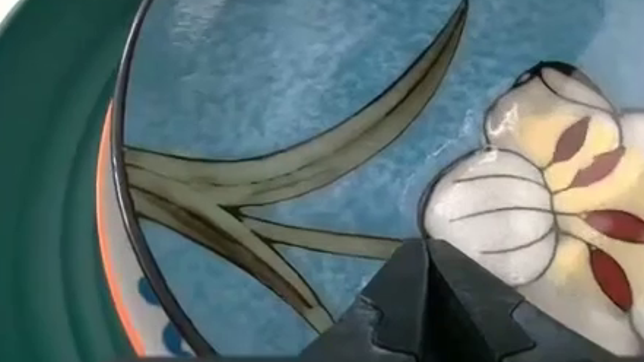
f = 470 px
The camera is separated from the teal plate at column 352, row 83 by 13.8 cm.
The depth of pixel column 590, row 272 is 10.3 cm.
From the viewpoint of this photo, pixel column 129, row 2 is 16.1 cm away.
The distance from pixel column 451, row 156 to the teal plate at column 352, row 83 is 3.7 cm.
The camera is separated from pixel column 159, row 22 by 14.5 cm.
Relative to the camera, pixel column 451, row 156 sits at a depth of 12.3 cm.
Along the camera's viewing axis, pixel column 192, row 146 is 13.6 cm out.
